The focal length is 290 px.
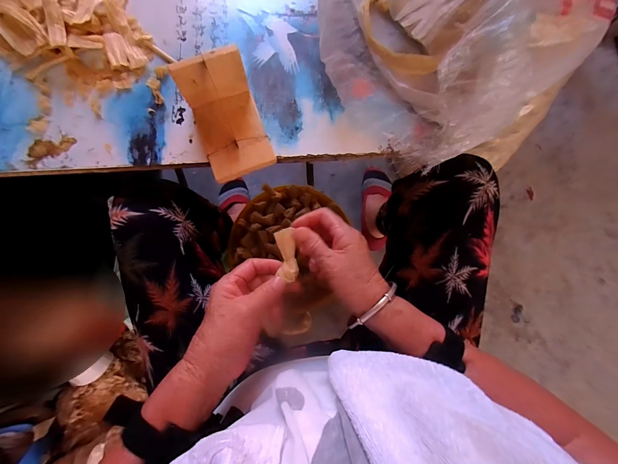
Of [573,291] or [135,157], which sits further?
[573,291]

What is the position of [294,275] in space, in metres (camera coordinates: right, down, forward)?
(-0.016, 0.048, 0.320)

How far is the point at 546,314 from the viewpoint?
30.85 inches

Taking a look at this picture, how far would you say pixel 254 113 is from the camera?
34.2cm

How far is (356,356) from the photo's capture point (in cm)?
27.6

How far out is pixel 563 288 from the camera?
787mm

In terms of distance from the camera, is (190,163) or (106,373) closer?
(190,163)

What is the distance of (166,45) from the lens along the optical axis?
0.370 meters

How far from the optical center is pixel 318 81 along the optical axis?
1.203ft

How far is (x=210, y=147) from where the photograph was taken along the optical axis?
1.089ft

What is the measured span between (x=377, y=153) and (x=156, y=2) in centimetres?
35.6

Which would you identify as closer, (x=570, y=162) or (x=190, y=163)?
(x=190, y=163)

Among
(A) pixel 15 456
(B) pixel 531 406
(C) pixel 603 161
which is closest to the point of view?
(B) pixel 531 406

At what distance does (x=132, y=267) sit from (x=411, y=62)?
41.0cm

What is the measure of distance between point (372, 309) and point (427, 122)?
0.778 ft

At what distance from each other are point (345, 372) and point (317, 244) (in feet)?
0.409

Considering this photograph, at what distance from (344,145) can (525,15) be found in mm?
193

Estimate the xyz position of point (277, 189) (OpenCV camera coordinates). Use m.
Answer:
(-0.064, -0.086, 0.586)

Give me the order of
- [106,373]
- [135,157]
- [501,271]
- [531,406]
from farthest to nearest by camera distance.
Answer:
1. [501,271]
2. [106,373]
3. [135,157]
4. [531,406]

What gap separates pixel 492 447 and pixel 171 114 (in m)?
0.427

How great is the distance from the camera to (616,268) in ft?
2.525

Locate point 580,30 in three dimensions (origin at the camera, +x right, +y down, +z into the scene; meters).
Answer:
(0.287, -0.212, 0.303)

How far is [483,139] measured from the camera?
0.300m
